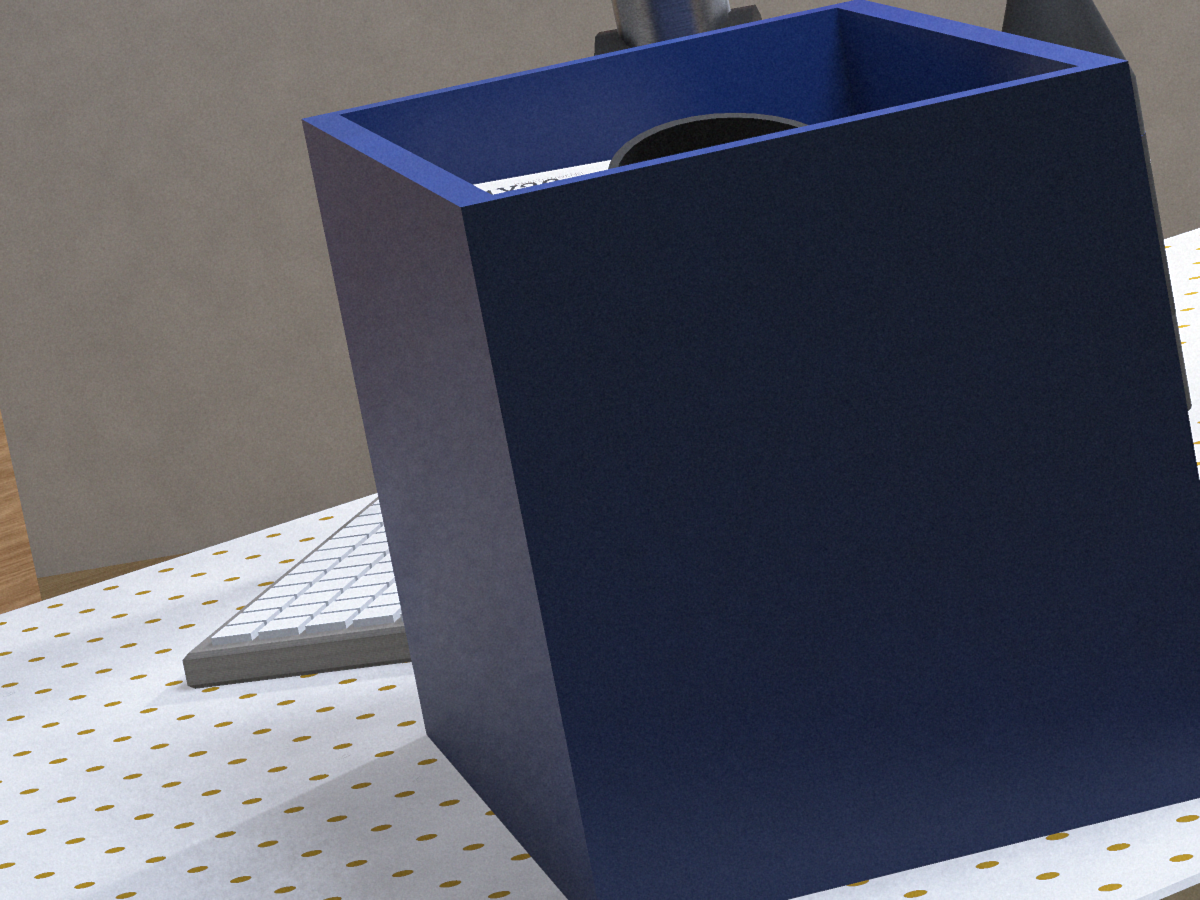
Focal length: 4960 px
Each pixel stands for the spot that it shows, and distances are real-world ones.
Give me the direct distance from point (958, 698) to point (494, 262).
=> 0.2 m
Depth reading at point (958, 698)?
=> 1.5 m
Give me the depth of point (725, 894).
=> 1.4 m
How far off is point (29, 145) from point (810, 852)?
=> 3.9 m
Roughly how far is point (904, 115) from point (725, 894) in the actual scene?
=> 0.2 m
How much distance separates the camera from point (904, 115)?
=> 1.4 m
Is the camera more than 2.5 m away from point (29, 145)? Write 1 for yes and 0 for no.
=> 1
